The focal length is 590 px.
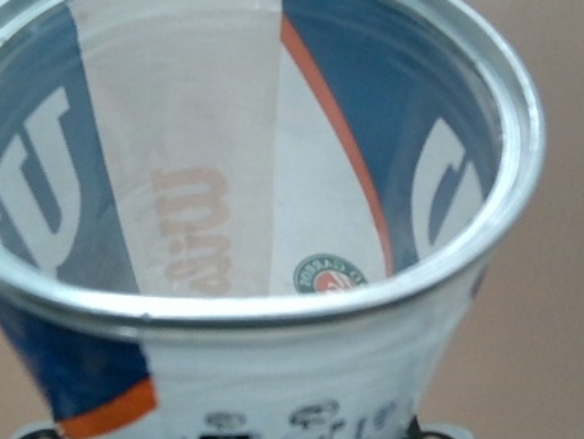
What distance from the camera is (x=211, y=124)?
14.6 centimetres

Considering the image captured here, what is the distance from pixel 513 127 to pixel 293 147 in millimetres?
65

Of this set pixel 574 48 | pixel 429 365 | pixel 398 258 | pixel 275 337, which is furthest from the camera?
pixel 574 48

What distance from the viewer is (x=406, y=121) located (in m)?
0.13

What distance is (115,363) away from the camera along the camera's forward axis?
72mm

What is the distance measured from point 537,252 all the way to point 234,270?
21.6cm

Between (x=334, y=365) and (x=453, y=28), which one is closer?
(x=334, y=365)

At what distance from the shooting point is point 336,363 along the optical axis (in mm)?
75

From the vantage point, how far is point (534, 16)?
35.2 centimetres

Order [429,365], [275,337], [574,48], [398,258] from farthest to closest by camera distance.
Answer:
1. [574,48]
2. [398,258]
3. [429,365]
4. [275,337]

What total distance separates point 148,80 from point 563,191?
27.3 centimetres

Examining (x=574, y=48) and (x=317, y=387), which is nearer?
(x=317, y=387)

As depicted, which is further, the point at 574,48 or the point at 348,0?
the point at 574,48

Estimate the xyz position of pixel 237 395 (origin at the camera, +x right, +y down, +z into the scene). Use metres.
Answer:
(-0.007, 0.022, 0.077)

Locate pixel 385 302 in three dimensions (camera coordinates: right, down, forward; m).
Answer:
(0.011, 0.009, 0.068)

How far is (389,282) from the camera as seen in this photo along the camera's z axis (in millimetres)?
69

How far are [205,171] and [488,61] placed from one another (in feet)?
0.26

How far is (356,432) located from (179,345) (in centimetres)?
3.7

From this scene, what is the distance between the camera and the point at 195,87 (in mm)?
139

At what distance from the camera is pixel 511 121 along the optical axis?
0.10 m

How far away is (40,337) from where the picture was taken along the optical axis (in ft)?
0.23

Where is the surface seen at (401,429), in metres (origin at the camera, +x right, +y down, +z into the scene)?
(0.020, 0.037, 0.107)

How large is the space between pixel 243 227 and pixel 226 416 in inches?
3.54
